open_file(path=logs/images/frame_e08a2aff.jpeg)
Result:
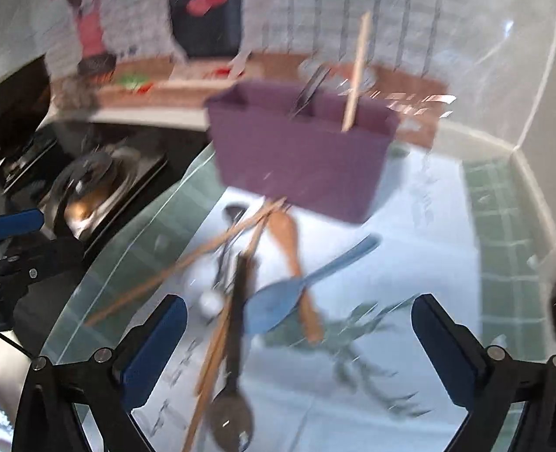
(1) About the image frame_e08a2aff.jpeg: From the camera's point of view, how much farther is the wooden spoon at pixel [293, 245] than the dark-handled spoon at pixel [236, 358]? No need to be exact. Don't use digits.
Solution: three inches
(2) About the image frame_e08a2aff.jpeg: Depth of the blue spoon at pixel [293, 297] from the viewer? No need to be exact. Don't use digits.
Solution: eight inches
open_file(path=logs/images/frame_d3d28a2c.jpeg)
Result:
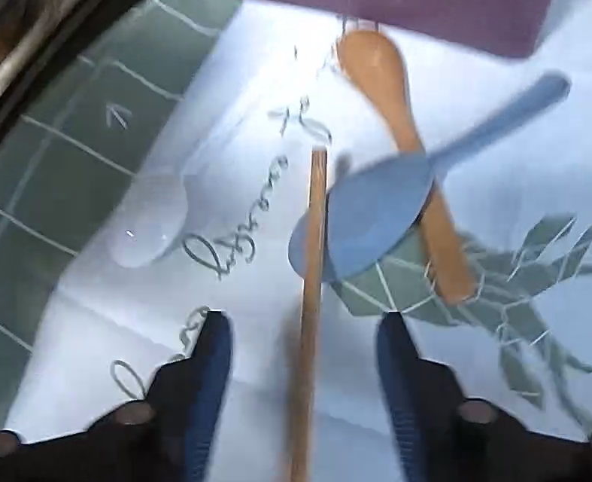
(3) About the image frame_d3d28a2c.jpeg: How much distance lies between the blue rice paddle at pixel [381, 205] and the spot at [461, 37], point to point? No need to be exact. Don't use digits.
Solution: four inches
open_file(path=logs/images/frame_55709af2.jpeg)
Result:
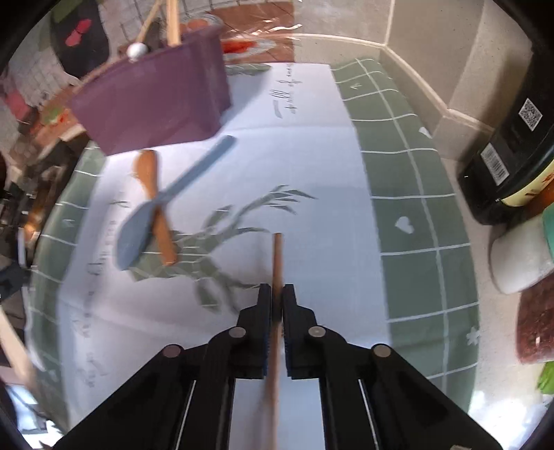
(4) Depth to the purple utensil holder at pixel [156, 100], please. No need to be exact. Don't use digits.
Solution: six inches
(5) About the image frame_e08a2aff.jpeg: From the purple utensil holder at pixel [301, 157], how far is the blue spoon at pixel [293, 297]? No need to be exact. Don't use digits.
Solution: five inches
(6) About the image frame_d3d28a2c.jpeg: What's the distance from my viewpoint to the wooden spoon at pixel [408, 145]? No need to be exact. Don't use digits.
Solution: seven inches
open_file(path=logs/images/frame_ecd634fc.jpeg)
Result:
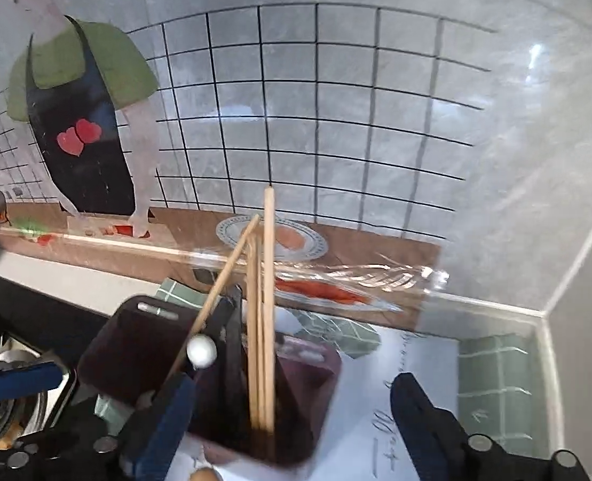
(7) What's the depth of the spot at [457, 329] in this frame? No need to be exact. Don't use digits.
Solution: thirteen inches
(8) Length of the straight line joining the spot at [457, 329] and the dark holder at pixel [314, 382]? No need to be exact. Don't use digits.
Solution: eight inches
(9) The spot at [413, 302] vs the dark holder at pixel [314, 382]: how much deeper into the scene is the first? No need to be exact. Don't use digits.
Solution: four inches
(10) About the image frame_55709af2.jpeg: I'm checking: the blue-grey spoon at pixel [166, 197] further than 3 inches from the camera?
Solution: yes
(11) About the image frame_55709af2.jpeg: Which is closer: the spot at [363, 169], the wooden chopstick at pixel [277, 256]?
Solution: the wooden chopstick at pixel [277, 256]
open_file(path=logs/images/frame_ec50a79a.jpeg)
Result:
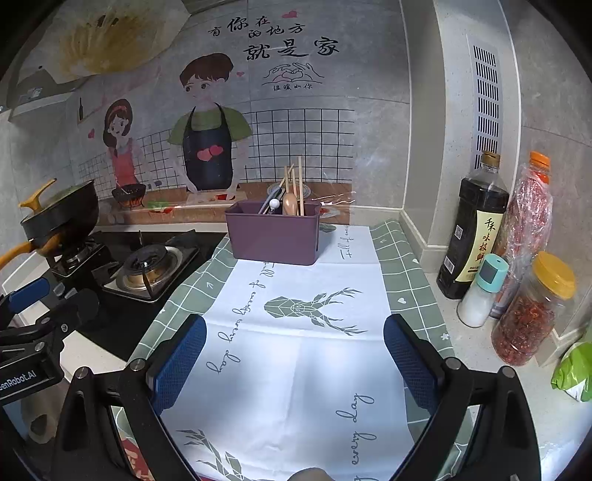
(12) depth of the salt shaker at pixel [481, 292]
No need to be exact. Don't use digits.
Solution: ten inches
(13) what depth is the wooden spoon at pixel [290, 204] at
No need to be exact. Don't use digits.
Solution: eighteen inches
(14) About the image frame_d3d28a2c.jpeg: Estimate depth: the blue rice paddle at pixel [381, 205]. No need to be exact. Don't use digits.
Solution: six inches
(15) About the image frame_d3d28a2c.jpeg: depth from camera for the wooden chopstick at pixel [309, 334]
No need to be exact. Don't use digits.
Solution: six inches
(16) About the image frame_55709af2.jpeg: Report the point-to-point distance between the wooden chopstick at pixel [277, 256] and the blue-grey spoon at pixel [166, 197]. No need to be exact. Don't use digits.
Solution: four inches
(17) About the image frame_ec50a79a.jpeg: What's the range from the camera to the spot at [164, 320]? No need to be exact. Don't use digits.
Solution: twelve inches
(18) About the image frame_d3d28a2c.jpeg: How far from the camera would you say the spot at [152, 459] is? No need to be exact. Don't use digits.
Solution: three inches
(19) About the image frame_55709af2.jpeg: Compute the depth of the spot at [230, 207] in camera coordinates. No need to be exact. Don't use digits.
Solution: six inches
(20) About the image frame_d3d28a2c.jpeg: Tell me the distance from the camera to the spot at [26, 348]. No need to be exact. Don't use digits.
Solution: seven inches
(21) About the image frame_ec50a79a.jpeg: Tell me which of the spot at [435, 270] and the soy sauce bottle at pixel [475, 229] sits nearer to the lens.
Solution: the soy sauce bottle at pixel [475, 229]
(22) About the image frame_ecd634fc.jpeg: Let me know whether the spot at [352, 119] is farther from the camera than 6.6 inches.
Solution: yes
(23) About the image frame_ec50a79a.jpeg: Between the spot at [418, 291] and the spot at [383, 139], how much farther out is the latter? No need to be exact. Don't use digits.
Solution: five inches
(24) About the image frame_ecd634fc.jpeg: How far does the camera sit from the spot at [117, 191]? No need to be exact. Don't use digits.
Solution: thirteen inches
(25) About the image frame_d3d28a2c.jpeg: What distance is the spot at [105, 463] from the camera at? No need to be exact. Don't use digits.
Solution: three inches
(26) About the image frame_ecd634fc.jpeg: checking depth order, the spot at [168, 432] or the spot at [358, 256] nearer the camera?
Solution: the spot at [168, 432]
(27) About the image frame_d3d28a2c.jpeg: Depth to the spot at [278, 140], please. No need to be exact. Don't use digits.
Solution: eight inches
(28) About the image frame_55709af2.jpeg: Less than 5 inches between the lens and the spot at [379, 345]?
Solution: yes
